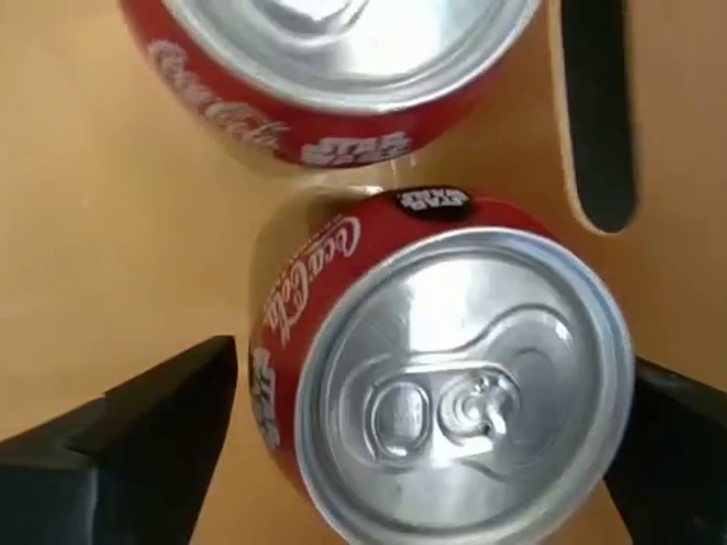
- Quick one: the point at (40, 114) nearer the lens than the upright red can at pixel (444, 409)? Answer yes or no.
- No
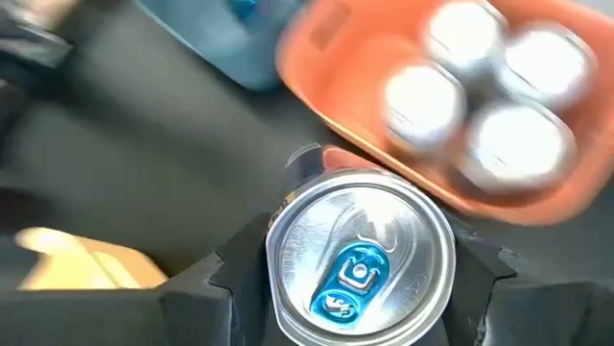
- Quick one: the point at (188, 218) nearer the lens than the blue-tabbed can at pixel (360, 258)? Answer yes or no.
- No
